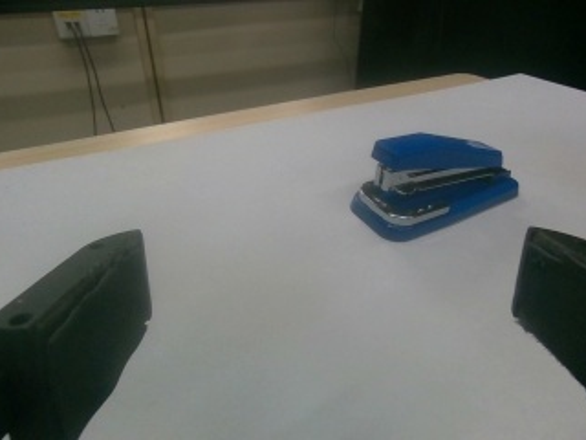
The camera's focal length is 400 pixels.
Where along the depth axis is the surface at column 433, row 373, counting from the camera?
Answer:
~188 mm
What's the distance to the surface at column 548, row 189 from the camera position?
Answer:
~327 mm
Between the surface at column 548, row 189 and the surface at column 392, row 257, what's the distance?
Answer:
~171 mm
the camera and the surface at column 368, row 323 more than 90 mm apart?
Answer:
yes
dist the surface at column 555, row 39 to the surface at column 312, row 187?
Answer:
~849 mm
